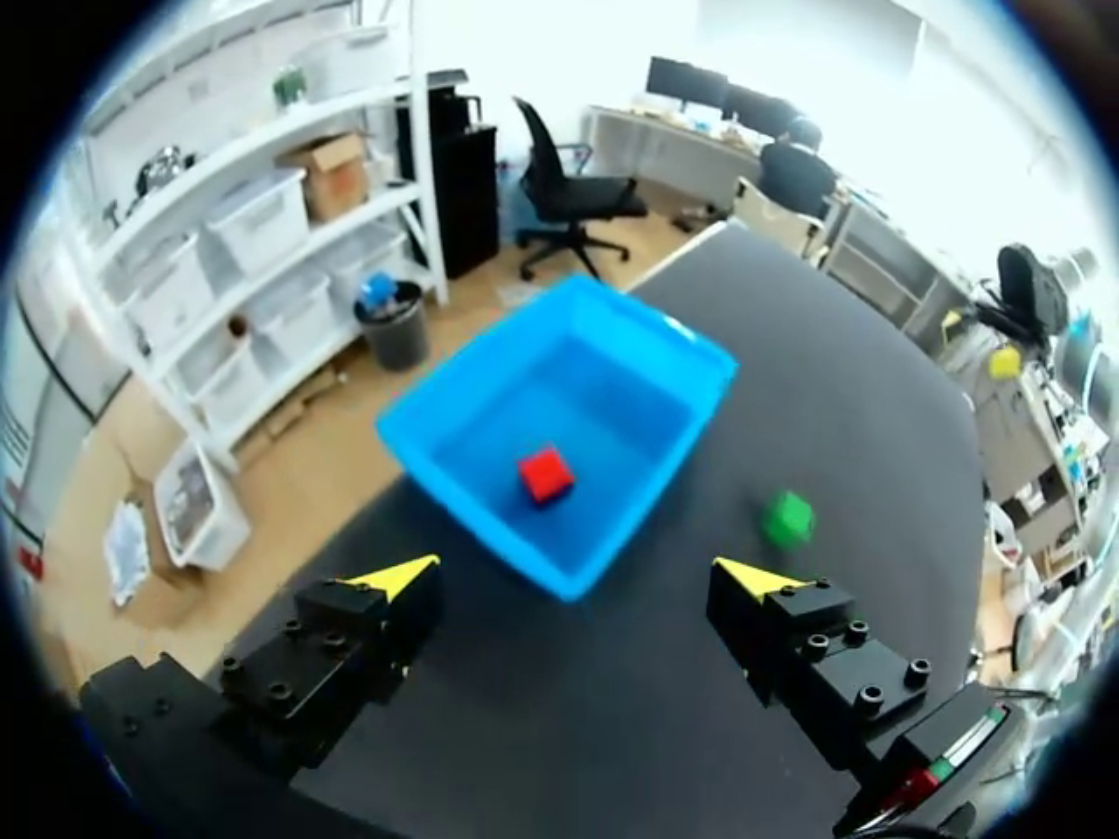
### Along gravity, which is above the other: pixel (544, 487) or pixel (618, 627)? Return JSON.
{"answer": "pixel (544, 487)"}

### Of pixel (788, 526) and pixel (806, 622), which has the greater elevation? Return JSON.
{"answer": "pixel (806, 622)"}

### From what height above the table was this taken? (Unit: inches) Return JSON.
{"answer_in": 10.3}

